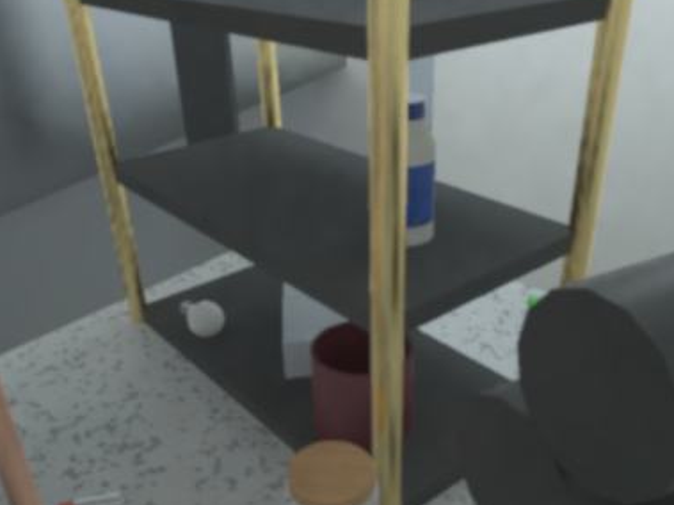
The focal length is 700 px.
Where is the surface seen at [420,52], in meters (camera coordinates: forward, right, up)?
(0.398, 0.046, 0.109)

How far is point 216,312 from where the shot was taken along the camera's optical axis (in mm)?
761

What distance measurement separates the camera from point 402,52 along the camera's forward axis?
14.78 inches

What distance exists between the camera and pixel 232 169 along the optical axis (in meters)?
0.736

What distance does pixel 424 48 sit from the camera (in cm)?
39.9

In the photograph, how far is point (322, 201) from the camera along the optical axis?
647 mm

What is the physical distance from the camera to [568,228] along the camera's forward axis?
57.2 cm

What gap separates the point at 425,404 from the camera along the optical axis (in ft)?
2.142

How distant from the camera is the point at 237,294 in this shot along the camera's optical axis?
863 millimetres

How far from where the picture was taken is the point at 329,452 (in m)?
0.472
